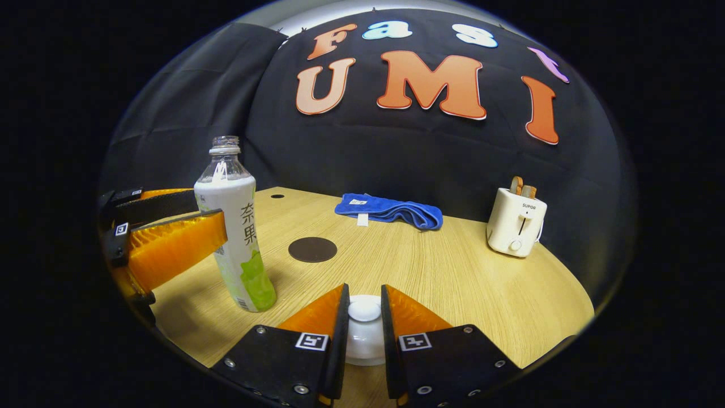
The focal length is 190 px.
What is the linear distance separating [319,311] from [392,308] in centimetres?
4.9

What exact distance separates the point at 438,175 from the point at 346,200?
323 mm

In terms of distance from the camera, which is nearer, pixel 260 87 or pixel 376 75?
pixel 376 75

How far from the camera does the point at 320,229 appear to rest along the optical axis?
418mm

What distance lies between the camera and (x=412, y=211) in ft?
1.569

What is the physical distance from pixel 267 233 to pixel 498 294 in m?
0.474

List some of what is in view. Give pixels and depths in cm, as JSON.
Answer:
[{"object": "white ceramic lid knob", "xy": [364, 310], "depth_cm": 11.7}]

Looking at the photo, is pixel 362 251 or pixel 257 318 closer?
pixel 257 318

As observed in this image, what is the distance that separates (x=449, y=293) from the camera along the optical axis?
220 millimetres

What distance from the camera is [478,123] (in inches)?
16.50

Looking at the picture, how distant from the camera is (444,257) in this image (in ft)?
1.064

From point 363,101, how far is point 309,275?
636mm

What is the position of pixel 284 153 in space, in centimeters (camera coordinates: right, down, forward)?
(-36.9, -29.3, 74.3)

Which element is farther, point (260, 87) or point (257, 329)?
point (260, 87)

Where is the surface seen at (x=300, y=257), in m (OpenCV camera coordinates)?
(-0.110, 0.095, 0.291)

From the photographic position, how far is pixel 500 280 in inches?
9.20

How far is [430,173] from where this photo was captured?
54.9 cm

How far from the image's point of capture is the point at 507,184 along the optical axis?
445 millimetres
